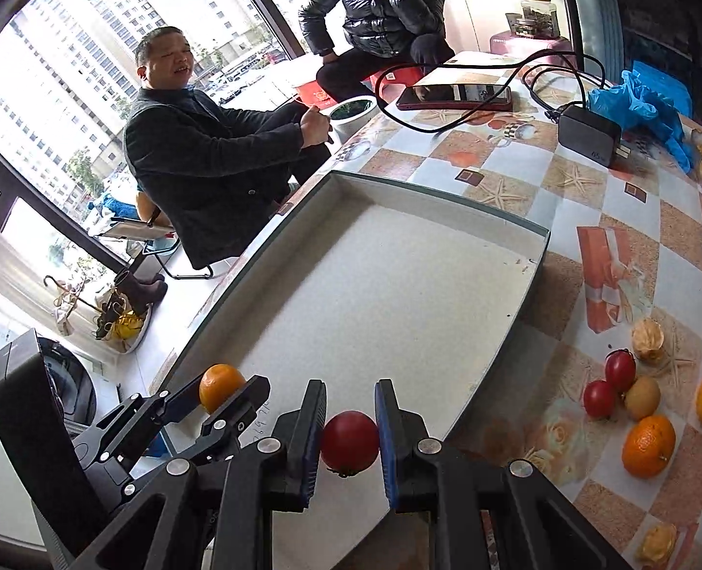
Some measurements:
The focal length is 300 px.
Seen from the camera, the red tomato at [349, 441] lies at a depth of 4 in.
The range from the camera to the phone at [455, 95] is 13 in.
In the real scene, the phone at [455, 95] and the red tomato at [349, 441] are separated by 17 in, point to point.
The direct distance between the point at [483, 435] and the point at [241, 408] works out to 6 in.
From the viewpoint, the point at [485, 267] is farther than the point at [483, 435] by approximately 2 in.
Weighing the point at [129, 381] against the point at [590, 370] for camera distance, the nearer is the point at [590, 370].
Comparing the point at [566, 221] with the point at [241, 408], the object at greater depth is the point at [566, 221].
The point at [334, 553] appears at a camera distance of 5 in.
